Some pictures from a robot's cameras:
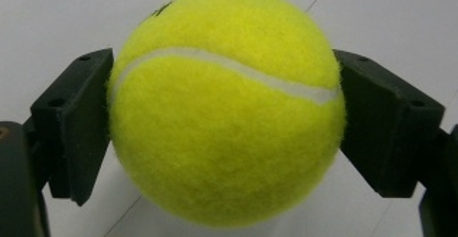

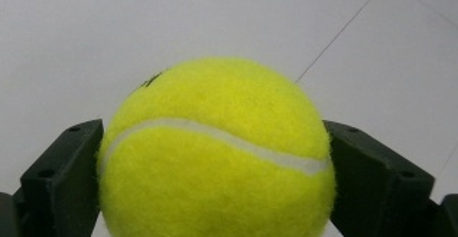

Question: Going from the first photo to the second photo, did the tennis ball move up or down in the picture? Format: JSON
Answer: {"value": "down"}

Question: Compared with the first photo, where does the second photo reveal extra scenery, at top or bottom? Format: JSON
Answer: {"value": "top"}

